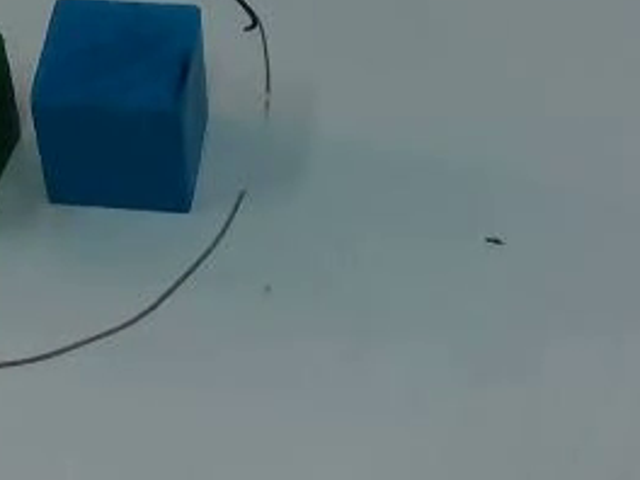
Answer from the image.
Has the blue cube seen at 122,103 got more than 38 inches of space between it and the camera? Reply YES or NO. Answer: NO.
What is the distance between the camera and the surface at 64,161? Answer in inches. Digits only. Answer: 18.5
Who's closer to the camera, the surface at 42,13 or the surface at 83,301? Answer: surface at 83,301
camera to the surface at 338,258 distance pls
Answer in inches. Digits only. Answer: 18.8
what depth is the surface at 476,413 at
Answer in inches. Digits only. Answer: 17.4
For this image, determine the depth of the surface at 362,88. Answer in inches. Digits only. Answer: 20.9
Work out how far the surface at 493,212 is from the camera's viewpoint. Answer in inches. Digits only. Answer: 19.4
